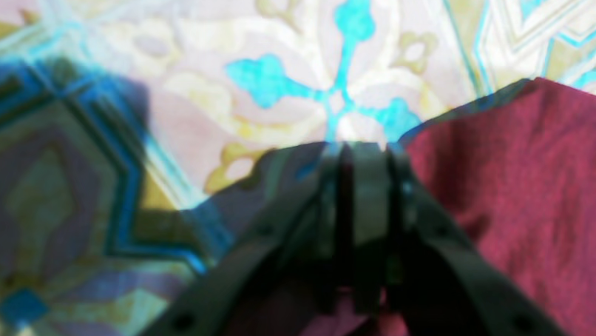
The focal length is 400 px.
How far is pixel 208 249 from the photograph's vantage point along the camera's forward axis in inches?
4.32

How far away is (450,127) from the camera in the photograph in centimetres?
12.6

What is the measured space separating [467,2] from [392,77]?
0.036 m

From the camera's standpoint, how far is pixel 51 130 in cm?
9.9

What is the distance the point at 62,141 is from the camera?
100 millimetres

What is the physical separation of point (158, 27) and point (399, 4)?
2.57 inches

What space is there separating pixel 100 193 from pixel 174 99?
0.028m

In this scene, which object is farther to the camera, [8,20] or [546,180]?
[546,180]

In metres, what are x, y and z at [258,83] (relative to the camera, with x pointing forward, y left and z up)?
(0.109, 0.010, 0.022)

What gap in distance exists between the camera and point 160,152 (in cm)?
10.5

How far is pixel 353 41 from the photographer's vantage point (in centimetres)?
11.5

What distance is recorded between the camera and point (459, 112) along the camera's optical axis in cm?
12.8

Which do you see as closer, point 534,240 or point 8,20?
point 8,20

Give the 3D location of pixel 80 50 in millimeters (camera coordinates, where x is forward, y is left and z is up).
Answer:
(99, 47, 26)

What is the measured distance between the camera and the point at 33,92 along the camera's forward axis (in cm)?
9.8

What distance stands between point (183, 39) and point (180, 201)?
3.9 cm

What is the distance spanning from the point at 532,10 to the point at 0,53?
150 mm

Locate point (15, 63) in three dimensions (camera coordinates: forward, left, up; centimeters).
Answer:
(9.7, 5.9, 2.2)

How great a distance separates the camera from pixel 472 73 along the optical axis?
0.128 m

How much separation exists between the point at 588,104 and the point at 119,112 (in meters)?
0.160
